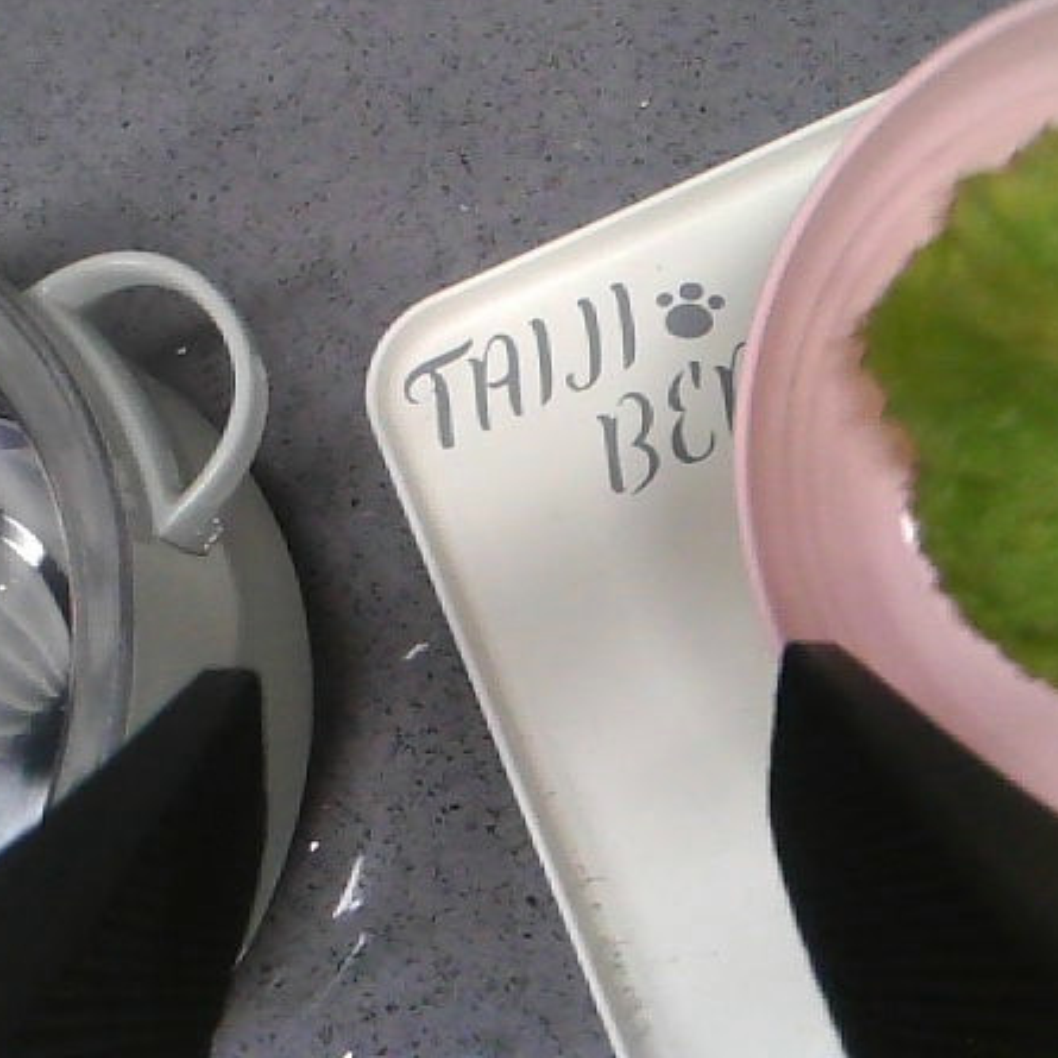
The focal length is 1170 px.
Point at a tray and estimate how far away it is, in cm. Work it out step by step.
Location: (552, 398)
Opposite edges: (596, 996), (617, 214)
Apparent span = sqrt((617 - 596)**2 + (996 - 214)**2) = 782 px
True span ~ 23.4 cm
Depth = focal length * true span / apparent span = 1170 * 23.4 / 782 = 35.0 cm
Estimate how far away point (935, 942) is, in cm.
8.2
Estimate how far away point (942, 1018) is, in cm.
8.1
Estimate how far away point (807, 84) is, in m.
0.403
